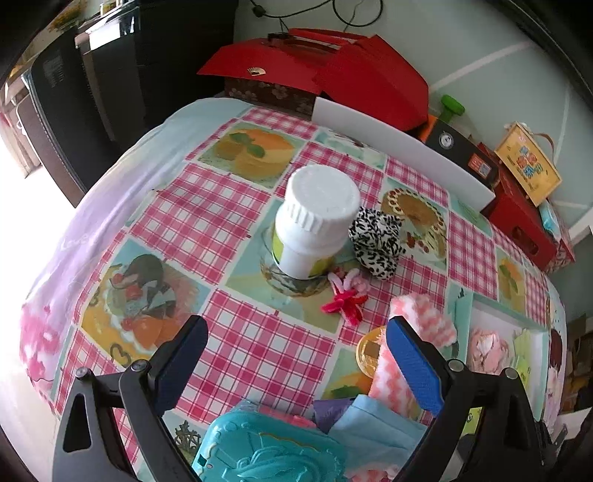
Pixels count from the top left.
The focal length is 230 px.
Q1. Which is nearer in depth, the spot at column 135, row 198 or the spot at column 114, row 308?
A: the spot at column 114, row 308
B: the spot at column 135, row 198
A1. A

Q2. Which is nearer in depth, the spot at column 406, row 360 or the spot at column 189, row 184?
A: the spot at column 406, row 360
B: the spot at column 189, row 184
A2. A

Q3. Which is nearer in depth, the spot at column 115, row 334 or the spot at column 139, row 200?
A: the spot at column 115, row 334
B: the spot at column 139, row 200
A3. A

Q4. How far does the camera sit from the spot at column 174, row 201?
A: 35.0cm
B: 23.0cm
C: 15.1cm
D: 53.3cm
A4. B

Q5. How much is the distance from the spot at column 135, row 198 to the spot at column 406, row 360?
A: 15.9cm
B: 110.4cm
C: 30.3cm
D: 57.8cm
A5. C

